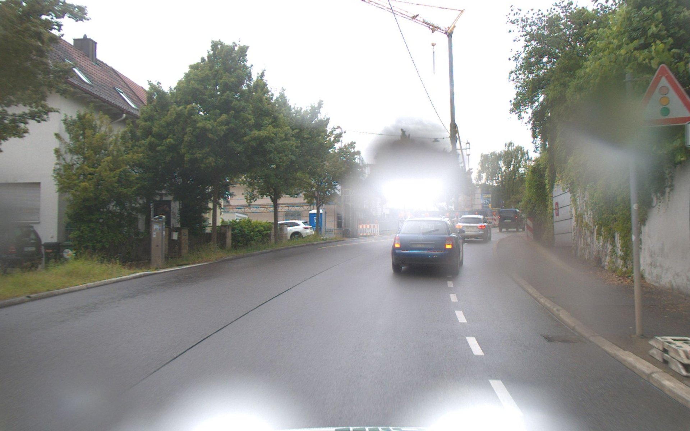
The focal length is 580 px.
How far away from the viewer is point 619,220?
1365 cm

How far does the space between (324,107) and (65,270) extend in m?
18.6

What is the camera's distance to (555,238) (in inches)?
916

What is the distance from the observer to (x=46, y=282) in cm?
1170

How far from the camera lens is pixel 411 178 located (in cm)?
4980

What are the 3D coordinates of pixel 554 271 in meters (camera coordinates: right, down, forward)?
(5.22, 1.45, 14.86)

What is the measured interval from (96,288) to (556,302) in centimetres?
938

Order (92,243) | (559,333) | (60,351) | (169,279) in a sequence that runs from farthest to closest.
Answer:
1. (92,243)
2. (169,279)
3. (559,333)
4. (60,351)

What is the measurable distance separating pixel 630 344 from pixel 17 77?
9485mm

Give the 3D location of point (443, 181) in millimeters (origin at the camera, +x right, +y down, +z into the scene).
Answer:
(9137, -2887, 56960)

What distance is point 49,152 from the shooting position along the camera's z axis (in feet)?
60.1

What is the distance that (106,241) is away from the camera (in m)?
20.4

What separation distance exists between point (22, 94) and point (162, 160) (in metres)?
9.29

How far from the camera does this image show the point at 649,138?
405 inches

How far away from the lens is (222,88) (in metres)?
20.8

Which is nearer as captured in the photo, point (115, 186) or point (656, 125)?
point (656, 125)

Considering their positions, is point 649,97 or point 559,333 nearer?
point 649,97

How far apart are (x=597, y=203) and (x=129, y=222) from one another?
16253 millimetres

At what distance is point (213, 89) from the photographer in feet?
68.0

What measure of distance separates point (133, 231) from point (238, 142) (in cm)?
564

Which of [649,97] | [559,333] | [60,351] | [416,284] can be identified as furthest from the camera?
[416,284]

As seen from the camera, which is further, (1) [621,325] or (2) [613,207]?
(2) [613,207]

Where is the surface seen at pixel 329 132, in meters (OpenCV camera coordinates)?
(-1.26, -4.53, 34.80)
